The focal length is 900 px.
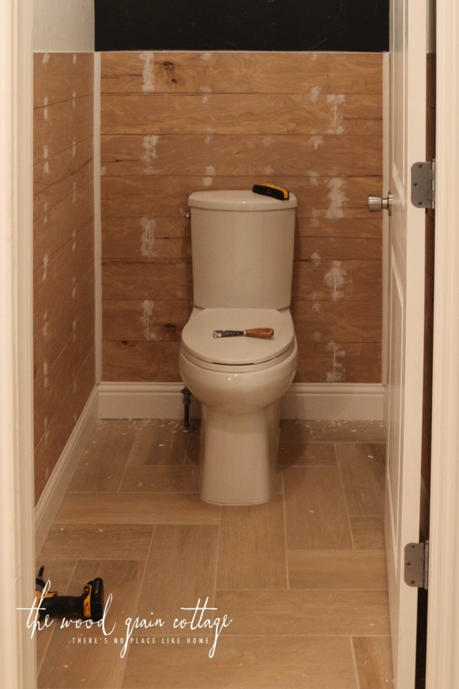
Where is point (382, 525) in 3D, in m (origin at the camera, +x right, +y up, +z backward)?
(0.46, -0.54, -2.70)

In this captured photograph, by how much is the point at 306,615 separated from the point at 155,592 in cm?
40

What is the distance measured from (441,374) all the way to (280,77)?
2.00 m

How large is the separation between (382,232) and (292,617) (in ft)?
5.49

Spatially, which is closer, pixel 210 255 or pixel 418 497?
pixel 418 497

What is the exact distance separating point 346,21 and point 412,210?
1.91 m

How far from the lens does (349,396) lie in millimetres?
3547

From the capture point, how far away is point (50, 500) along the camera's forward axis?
105 inches

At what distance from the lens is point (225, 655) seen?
6.73ft

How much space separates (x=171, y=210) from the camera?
3408mm

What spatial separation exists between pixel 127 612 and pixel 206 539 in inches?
17.1

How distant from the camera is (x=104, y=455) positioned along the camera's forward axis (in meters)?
3.22

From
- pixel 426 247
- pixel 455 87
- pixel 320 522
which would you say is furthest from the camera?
pixel 320 522

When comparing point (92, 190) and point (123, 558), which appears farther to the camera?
point (92, 190)

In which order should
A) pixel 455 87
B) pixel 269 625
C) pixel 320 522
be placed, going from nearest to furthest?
pixel 455 87 < pixel 269 625 < pixel 320 522

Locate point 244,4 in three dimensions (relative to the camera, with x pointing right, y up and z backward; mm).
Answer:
(55, 1226, -3242)

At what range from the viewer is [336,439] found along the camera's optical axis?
3.37m

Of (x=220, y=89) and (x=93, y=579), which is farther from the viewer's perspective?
(x=220, y=89)

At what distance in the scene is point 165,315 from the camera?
138 inches

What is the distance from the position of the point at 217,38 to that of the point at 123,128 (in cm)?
47

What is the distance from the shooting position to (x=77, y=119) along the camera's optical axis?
303cm

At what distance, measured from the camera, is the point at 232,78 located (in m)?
3.29

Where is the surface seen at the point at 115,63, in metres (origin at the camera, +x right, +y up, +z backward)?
(-0.42, 1.03, -3.30)
